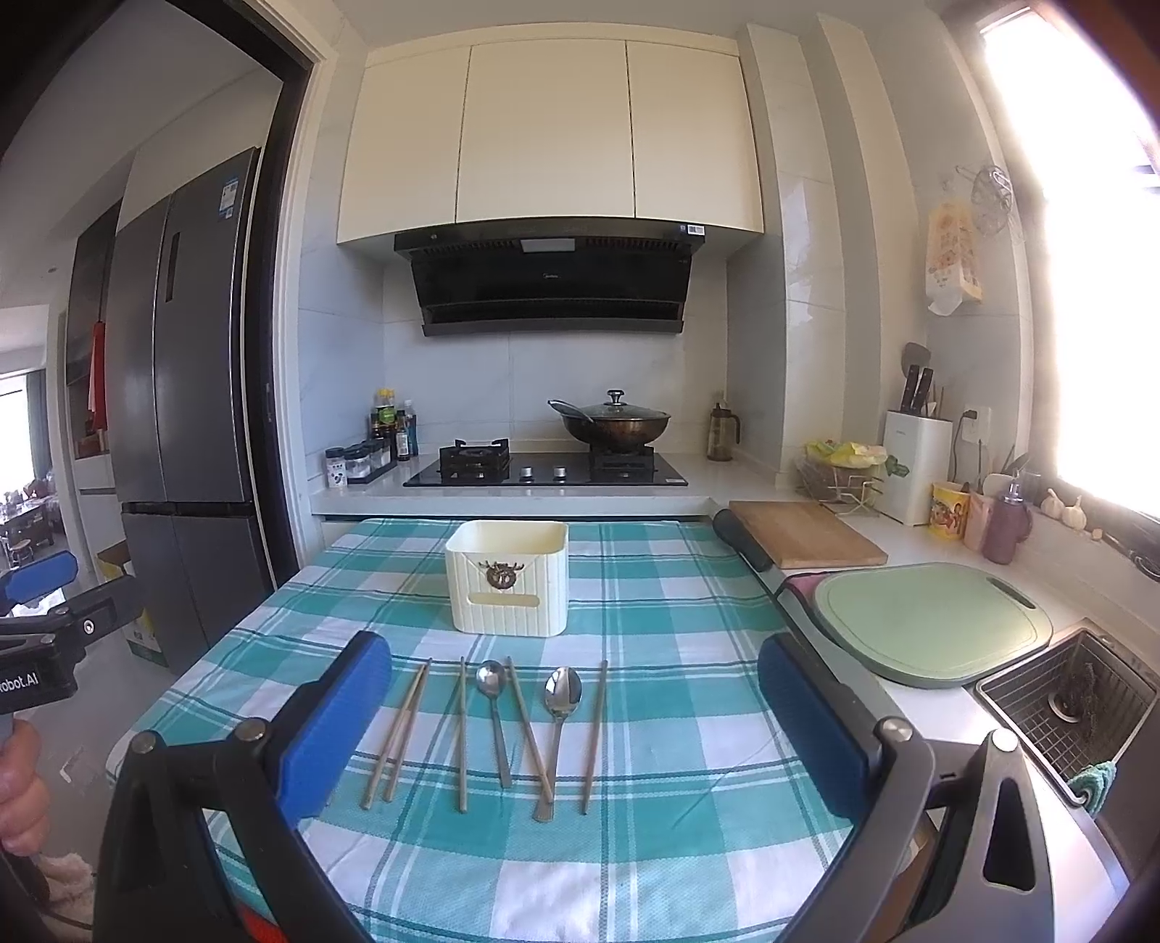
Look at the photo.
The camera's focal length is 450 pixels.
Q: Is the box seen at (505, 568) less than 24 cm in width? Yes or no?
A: yes
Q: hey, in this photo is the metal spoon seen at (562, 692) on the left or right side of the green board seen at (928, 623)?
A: left
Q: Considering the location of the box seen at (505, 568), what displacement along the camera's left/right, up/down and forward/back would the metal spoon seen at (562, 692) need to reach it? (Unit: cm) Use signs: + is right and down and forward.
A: (-7.4, -12.4, 10.3)
